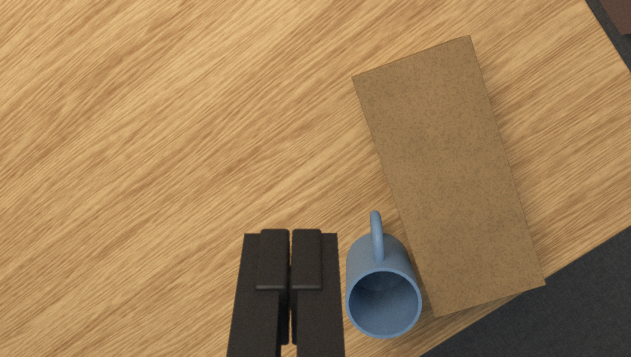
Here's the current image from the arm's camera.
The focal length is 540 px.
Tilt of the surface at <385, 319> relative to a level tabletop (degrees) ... 90 deg
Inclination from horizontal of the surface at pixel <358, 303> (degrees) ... 90 deg
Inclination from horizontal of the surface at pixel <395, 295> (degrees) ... 90 deg
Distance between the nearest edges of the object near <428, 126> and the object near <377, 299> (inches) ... 0.2 inches
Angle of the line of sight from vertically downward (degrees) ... 12 deg
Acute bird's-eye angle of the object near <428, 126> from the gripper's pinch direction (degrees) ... 70 deg
